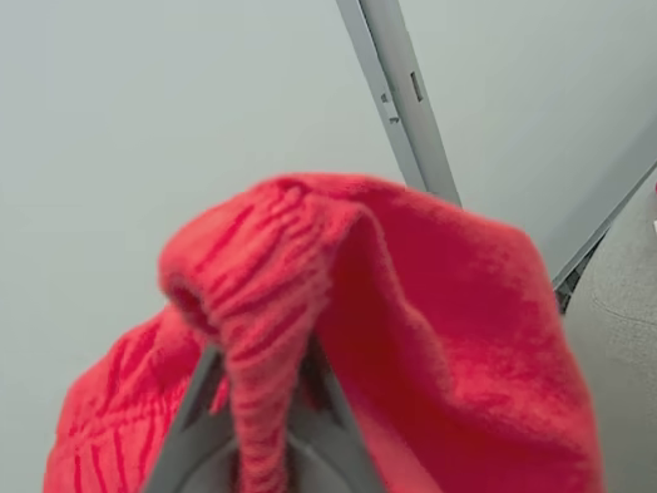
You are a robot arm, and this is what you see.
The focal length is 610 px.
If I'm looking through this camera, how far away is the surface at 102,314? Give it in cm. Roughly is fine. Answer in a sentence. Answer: The surface at 102,314 sits 52 cm from the camera.
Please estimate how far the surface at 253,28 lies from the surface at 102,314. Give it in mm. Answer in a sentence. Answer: Measured point to point, the surface at 253,28 and the surface at 102,314 are 298 mm apart.
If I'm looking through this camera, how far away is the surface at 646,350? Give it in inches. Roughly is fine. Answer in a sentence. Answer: The surface at 646,350 is at a depth of 20 in.
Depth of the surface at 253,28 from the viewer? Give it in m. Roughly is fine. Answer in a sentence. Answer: Measured from the camera, the surface at 253,28 is 0.60 m away.
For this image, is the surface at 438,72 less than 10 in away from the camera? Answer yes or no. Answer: No
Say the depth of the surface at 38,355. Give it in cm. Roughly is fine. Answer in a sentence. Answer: The depth of the surface at 38,355 is 48 cm.
